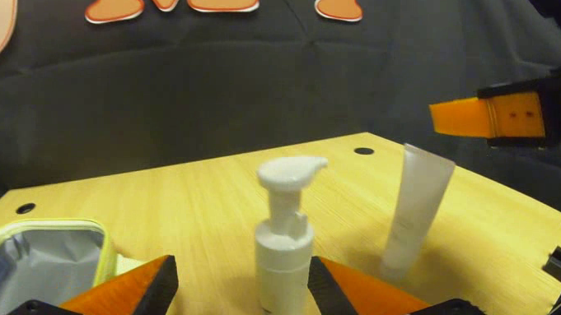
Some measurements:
The image puts the pump bottle near x=285, y=248 at a depth of nine centimetres.
The Euclidean distance from the pump bottle near x=285, y=248 to the spot at pixel x=49, y=166 measures thirty-three centimetres.
The spot at pixel x=49, y=166 is at a depth of twenty-four centimetres.
Along the optical axis, the spot at pixel x=243, y=210 lies beyond the spot at pixel x=287, y=212 by fourteen centimetres.
Measured from the camera, the spot at pixel x=319, y=81 is thirty-four centimetres away.
The spot at pixel x=32, y=141 lies at roughly twenty-one centimetres from the camera.
The actual distance between the spot at pixel x=287, y=212 and the spot at pixel x=243, y=210 is close to fifteen centimetres.
The image puts the spot at pixel x=223, y=277 at a depth of fifteen centimetres.
